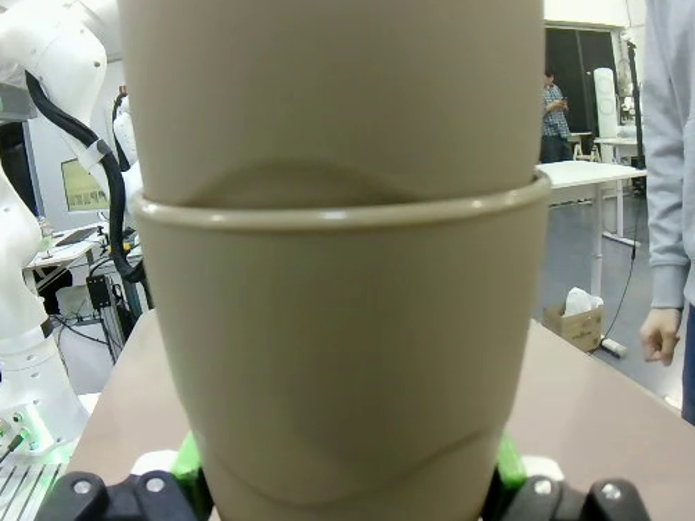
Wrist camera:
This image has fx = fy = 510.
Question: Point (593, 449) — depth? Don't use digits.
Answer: Fourteen inches

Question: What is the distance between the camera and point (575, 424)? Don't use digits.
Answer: Fifteen inches

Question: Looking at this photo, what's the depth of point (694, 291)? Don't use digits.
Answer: Twenty-two inches

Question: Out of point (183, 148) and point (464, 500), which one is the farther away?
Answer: Point (464, 500)

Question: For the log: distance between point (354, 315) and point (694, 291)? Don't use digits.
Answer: Twenty-seven inches

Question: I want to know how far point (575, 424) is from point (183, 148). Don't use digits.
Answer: Sixteen inches

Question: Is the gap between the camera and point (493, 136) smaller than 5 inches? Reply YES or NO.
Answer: YES

